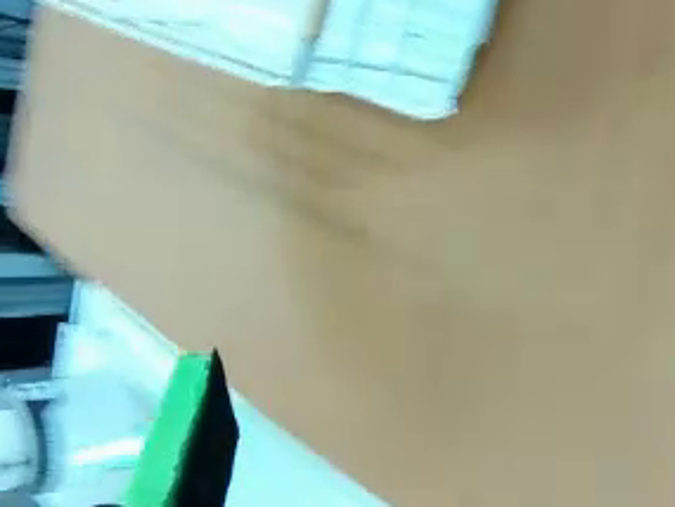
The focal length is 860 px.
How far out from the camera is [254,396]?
0.717 metres

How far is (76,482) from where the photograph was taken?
2.938 ft

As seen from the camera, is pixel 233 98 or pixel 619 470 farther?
pixel 233 98

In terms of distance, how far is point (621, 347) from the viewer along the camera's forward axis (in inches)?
18.83

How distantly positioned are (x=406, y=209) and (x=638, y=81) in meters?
0.189

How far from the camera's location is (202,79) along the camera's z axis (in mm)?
757

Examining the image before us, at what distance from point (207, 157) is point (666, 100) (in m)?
0.424

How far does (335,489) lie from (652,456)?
0.378 m

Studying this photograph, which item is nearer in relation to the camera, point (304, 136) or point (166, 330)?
point (304, 136)

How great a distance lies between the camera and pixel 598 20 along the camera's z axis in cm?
48.3

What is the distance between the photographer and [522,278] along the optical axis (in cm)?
52.7

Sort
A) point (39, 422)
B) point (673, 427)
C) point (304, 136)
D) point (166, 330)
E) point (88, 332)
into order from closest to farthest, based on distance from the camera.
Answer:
point (673, 427) < point (304, 136) < point (166, 330) < point (39, 422) < point (88, 332)

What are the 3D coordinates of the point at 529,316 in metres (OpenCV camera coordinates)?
(0.117, 0.040, 0.524)

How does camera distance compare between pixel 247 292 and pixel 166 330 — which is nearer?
pixel 247 292

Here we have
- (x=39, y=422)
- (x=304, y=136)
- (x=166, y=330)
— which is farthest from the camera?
(x=39, y=422)

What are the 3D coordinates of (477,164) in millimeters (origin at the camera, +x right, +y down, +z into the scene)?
(89, -57, 549)

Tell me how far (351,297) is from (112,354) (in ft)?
1.550

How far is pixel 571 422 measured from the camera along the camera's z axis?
0.502 metres

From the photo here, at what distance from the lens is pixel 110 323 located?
1002mm

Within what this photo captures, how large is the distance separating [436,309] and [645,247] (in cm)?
15.7

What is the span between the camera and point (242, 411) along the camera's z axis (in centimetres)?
85.2

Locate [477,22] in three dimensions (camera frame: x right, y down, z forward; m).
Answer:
(0.085, -0.143, 0.520)

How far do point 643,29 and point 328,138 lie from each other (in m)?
0.262
